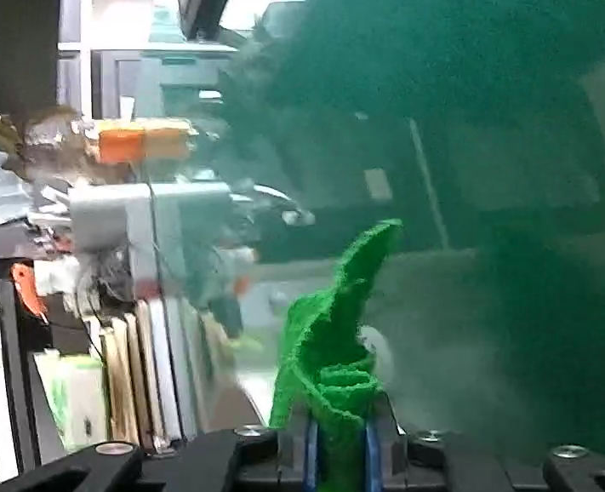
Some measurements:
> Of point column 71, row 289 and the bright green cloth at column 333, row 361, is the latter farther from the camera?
no
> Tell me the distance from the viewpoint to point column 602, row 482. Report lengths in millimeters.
Its depth is about 81 millimeters.
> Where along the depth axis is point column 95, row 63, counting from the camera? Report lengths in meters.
Maybe 1.603 meters.
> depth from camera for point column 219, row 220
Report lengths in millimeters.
I'd estimate 434 millimeters.
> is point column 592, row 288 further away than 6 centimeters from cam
yes
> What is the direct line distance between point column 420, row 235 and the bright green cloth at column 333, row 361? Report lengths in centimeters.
My estimate is 7.6 centimeters.
